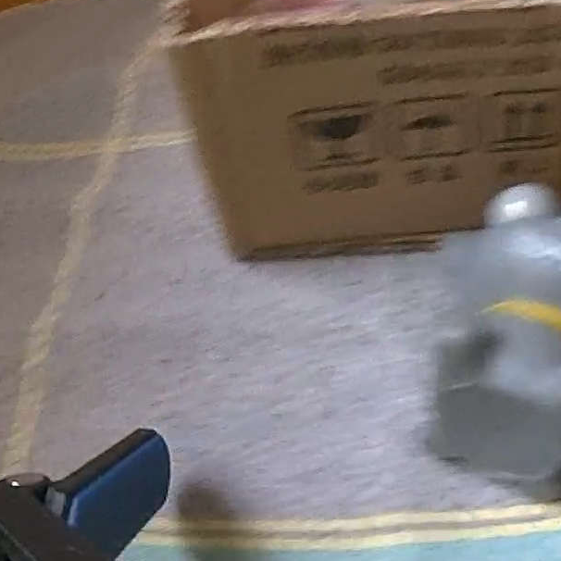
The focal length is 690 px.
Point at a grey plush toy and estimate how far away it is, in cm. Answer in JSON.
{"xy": [553, 302], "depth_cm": 14.5}
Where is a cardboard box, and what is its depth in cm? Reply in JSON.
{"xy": [378, 122], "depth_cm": 17.1}
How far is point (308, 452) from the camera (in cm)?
16.4
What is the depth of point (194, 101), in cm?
16.1
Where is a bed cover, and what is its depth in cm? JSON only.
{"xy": [28, 290], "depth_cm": 20.0}
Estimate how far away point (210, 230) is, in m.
0.21
